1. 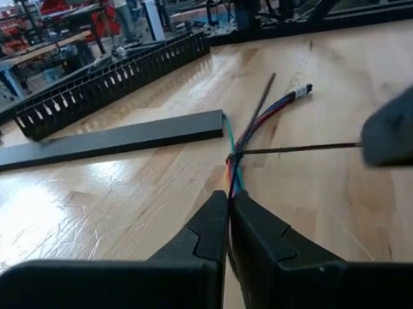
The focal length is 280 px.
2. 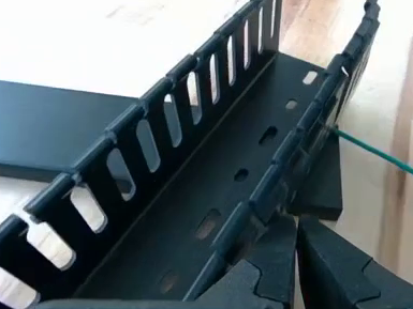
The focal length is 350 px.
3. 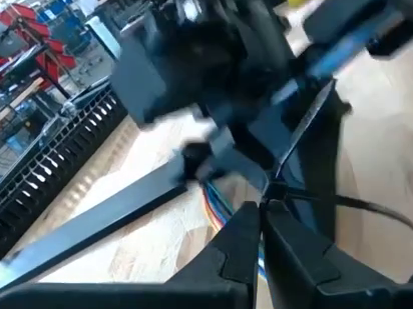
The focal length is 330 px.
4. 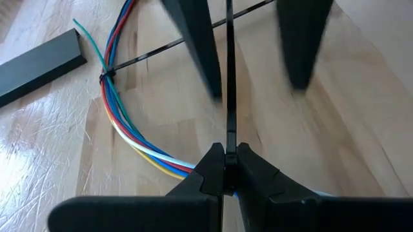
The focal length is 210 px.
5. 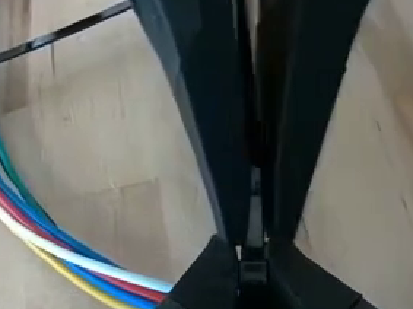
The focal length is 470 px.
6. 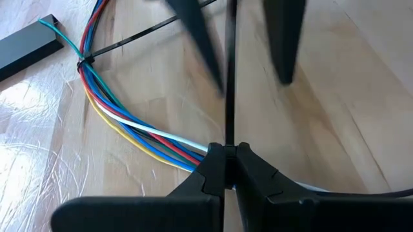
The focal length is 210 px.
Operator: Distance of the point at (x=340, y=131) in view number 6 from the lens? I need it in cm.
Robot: ~11.2 cm
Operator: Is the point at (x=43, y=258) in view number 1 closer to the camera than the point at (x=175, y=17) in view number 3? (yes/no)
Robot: No
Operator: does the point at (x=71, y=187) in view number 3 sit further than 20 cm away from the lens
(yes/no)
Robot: Yes
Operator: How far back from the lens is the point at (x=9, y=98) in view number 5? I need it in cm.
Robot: ~17.9 cm
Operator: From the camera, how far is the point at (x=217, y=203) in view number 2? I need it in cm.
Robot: ~14.5 cm
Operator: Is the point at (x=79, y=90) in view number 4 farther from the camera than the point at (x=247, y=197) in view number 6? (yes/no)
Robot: Yes
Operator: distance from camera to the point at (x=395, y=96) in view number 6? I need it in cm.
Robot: ~11.5 cm
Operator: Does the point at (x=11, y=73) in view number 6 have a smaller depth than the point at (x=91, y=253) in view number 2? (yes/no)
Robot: No
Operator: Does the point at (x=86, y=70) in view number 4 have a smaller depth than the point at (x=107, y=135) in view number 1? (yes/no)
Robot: Yes
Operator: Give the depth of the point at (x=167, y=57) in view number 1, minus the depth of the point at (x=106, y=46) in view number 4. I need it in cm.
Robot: 32.7 cm
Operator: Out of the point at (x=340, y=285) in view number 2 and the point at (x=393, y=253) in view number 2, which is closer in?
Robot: The point at (x=340, y=285) in view number 2
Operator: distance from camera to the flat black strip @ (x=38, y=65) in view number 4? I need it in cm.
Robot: ~20.4 cm
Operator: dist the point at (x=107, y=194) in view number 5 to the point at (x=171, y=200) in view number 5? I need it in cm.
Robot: ~2.1 cm
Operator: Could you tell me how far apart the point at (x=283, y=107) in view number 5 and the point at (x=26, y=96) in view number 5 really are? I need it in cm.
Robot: ~11.9 cm
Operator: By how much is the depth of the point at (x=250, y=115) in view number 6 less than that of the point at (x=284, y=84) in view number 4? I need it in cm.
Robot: 2.2 cm
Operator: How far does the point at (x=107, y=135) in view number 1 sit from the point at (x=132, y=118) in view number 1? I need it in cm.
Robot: ~6.0 cm
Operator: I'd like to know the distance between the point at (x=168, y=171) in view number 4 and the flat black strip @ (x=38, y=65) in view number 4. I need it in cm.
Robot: ~18.0 cm
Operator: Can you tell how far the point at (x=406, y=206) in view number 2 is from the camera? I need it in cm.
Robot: ~14.7 cm
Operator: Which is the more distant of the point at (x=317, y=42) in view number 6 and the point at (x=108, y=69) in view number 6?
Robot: The point at (x=108, y=69) in view number 6
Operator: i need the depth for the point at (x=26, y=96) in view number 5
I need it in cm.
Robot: ~17.8 cm
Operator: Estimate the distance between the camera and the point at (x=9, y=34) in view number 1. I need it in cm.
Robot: ~321.5 cm
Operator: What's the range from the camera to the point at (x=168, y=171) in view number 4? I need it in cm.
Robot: ~13.3 cm
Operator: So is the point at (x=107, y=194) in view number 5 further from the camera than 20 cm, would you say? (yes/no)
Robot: No
